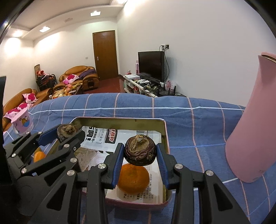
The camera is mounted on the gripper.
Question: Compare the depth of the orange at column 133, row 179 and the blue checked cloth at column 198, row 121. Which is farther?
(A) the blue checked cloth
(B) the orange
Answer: (A) the blue checked cloth

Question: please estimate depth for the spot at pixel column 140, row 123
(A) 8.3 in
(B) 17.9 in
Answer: (A) 8.3 in

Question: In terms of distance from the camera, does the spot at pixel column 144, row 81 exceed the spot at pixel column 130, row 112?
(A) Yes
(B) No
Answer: (A) Yes

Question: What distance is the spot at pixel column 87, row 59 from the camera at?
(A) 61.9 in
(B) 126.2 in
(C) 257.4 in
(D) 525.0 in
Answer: (B) 126.2 in

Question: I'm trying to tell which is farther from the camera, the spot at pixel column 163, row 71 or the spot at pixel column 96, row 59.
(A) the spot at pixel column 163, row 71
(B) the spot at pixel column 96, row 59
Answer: (B) the spot at pixel column 96, row 59

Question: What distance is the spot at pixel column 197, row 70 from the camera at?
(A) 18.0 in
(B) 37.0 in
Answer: (B) 37.0 in

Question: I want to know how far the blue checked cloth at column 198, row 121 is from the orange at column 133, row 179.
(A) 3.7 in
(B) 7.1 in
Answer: (B) 7.1 in

